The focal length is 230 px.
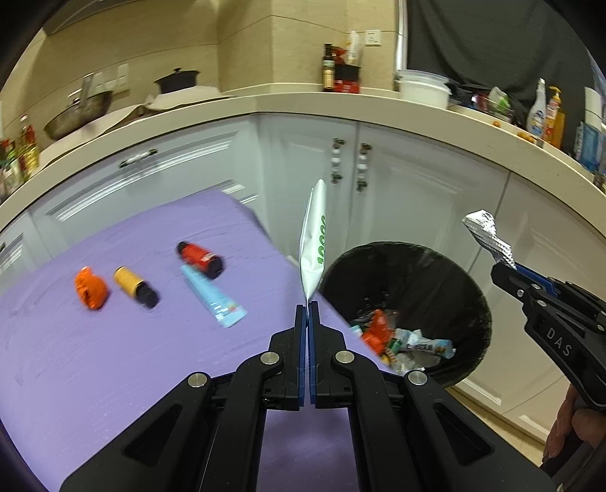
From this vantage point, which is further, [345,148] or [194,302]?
[345,148]

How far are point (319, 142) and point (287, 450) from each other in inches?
24.61

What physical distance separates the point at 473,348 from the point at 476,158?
32.0 cm

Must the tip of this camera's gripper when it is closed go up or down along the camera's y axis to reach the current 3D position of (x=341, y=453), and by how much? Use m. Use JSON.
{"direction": "down", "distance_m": 0.096}

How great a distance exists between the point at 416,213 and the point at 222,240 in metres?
0.402

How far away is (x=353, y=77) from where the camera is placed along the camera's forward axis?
80.7cm

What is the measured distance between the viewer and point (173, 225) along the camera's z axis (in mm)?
318

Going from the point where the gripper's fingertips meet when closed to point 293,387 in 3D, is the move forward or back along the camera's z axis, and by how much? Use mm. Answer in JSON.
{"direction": "back", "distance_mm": 62}

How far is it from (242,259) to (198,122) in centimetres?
54.2

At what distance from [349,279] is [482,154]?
0.328 metres

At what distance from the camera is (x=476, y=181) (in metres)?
0.332

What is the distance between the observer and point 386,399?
0.187 ft

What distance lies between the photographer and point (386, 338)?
363mm

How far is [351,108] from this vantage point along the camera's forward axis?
423mm

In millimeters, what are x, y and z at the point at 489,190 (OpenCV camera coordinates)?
(336, -118, 318)

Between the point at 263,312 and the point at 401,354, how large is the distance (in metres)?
0.301

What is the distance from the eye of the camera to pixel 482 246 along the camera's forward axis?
6.23 inches

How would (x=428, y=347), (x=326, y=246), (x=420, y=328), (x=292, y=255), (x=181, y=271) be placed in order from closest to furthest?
(x=181, y=271) < (x=428, y=347) < (x=420, y=328) < (x=326, y=246) < (x=292, y=255)

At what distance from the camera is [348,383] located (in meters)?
0.070

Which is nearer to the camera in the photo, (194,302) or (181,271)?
(194,302)

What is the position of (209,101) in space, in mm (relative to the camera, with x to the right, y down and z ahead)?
(-306, -485, 571)

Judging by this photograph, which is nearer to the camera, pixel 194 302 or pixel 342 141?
pixel 194 302

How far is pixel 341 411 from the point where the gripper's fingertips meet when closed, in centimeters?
7.9

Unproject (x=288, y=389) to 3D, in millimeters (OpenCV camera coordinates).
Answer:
(-6, 44, 68)

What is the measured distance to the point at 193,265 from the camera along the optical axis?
233mm

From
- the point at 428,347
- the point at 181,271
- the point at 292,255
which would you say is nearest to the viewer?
the point at 181,271

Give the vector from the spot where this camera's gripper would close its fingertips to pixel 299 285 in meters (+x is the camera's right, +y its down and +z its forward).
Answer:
(-0.007, -0.004, 0.100)
